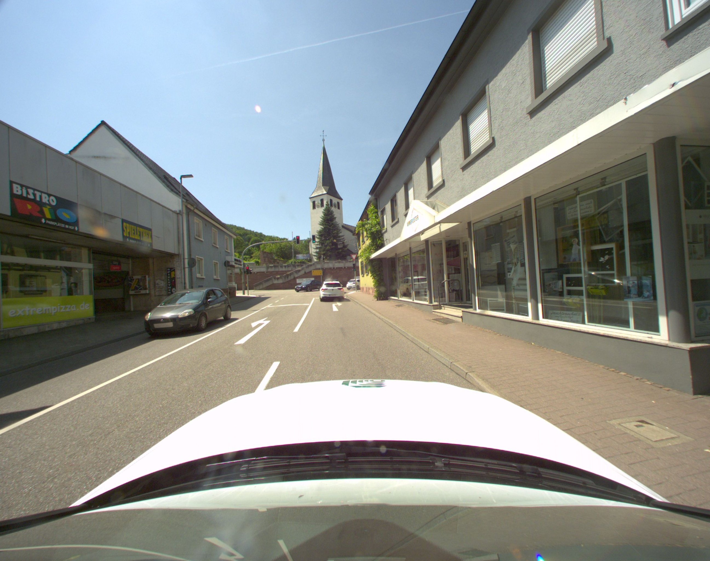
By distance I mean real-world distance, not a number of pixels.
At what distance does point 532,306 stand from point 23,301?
1488 cm

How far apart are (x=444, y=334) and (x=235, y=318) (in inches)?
375

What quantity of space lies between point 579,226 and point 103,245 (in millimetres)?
16522

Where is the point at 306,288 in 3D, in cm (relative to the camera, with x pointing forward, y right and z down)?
(3556, -723, 131)

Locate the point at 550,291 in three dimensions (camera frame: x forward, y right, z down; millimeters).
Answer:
(5627, 4048, 259)

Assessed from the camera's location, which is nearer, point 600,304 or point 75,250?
point 600,304

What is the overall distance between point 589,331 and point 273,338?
663cm

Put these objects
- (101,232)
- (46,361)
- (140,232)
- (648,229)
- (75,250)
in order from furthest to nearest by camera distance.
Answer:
(140,232), (75,250), (101,232), (46,361), (648,229)

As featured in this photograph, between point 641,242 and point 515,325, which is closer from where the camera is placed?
point 641,242

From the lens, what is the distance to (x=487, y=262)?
7302 mm

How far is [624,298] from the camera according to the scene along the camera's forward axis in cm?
374

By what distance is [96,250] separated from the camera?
12306 mm

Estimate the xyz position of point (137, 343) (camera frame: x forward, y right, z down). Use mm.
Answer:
(7773, -6517, 1864)

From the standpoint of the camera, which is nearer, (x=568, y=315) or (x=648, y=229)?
(x=648, y=229)

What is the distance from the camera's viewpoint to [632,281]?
3635 mm

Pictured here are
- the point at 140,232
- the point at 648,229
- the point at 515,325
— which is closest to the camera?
the point at 648,229

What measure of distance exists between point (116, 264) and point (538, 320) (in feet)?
58.6

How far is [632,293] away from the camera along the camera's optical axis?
3657 mm

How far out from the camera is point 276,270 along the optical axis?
55.0m

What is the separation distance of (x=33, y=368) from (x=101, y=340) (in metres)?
2.47

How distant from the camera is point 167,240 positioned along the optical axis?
1491 cm

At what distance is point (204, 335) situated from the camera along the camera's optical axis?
8150mm

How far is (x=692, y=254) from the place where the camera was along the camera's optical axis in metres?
3.35
